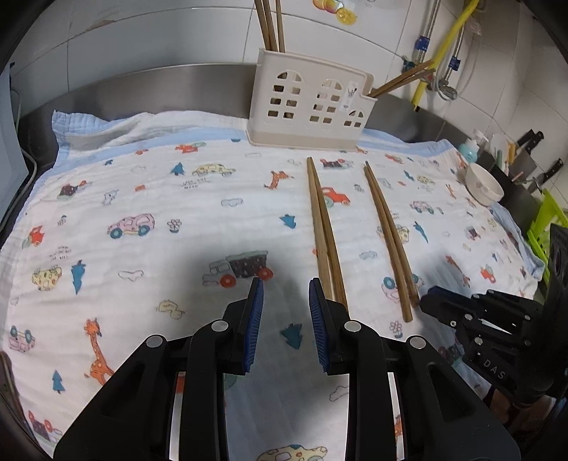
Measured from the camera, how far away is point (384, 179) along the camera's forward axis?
317 millimetres

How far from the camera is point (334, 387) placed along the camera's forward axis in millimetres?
116

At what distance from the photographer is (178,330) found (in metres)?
0.122

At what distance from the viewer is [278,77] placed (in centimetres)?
23.0

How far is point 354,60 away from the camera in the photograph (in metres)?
0.337

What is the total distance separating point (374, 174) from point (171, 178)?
11.33 inches

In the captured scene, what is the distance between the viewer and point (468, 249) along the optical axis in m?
0.247

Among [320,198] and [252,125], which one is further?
[252,125]

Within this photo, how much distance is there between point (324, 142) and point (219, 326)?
32.0 cm

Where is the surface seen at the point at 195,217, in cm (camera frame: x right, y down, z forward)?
(-8.3, -1.1, 19.0)

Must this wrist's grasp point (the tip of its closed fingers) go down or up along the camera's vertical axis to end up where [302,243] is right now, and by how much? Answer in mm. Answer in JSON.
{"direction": "up", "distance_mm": 23}

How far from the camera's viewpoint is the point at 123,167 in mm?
221

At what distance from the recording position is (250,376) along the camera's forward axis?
0.113 m

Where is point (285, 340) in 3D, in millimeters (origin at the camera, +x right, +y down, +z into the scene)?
(0, 75, 135)

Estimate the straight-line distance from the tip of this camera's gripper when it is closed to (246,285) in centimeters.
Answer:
4.0

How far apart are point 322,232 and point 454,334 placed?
17.7 cm

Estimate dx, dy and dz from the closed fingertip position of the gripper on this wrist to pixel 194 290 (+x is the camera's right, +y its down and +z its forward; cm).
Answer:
(-6.6, 1.0, 1.4)

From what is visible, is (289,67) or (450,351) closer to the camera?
(450,351)

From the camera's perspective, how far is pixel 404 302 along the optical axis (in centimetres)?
16.7

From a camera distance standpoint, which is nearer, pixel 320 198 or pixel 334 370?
pixel 334 370

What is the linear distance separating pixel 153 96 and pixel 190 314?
327 millimetres

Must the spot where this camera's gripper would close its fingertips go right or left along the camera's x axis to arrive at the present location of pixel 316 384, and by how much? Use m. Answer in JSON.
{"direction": "right", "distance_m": 0.020}

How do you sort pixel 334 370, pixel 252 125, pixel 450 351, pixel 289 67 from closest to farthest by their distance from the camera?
pixel 334 370
pixel 450 351
pixel 289 67
pixel 252 125

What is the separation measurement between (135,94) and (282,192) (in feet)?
0.957

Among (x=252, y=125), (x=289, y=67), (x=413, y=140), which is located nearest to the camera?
(x=289, y=67)

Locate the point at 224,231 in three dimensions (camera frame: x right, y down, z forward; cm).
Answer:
(-5.4, 0.2, 18.7)

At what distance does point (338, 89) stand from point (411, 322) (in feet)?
0.975
